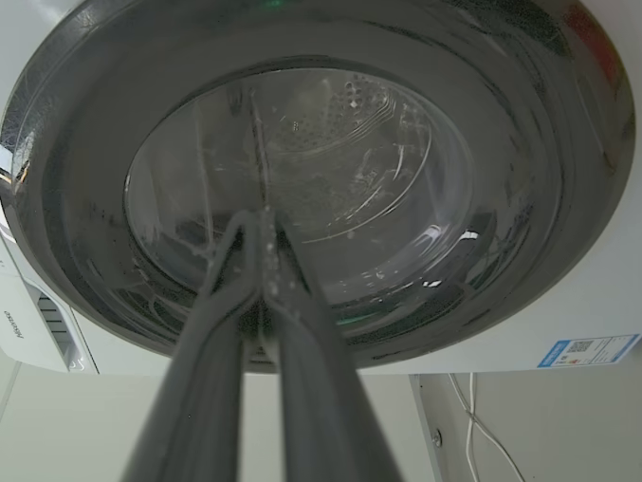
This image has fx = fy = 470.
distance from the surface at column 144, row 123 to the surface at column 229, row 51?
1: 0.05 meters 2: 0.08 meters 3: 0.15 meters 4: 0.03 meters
2
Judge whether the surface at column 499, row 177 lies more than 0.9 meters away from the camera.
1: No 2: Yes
1
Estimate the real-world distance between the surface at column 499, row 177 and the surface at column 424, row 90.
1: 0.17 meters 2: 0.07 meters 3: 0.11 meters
3
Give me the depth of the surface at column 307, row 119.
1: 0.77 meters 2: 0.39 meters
2
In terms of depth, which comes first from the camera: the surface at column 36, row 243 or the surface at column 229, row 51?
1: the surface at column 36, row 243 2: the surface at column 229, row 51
2
